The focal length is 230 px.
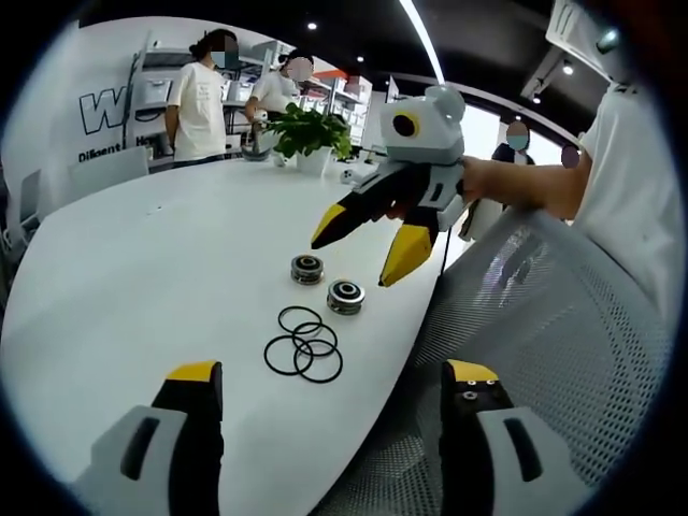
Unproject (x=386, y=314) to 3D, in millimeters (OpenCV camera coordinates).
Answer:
(54, 61, 256)

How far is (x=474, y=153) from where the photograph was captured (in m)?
4.301

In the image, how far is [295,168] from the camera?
3.275 feet

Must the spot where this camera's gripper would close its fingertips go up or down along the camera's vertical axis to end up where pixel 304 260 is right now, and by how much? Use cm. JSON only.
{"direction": "up", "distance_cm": 6.0}

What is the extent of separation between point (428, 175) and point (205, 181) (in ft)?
2.423

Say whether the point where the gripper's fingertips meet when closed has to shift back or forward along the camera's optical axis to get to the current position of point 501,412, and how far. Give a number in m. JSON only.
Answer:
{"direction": "back", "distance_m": 0.063}

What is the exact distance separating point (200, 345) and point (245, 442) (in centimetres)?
10.0

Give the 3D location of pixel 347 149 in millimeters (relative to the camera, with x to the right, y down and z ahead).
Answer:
(32, -461, 851)

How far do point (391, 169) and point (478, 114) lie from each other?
6.063 m

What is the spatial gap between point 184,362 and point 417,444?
0.682 feet

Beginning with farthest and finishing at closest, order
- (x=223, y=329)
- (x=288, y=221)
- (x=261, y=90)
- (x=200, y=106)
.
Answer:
1. (x=261, y=90)
2. (x=200, y=106)
3. (x=288, y=221)
4. (x=223, y=329)

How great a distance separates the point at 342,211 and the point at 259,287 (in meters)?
0.136

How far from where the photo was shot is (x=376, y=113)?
4.811m

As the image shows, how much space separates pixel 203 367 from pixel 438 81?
5725 millimetres

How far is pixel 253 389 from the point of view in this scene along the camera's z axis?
151 millimetres

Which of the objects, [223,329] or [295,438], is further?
[223,329]

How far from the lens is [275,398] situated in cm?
15.0

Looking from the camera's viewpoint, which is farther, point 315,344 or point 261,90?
point 261,90

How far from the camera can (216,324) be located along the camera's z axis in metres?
0.197

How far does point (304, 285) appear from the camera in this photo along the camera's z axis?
0.277 m

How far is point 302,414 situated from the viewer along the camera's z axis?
0.142 meters

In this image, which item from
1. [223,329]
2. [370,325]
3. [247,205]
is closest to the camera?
[223,329]

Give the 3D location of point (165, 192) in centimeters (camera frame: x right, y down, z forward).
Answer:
(-53.1, -21.0, 51.3)

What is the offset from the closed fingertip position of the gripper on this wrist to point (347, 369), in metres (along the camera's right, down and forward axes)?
(0.003, 0.037, 0.071)

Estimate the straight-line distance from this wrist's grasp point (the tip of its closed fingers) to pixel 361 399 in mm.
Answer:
73

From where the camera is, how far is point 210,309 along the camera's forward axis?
0.693 ft

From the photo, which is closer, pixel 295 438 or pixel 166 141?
pixel 295 438
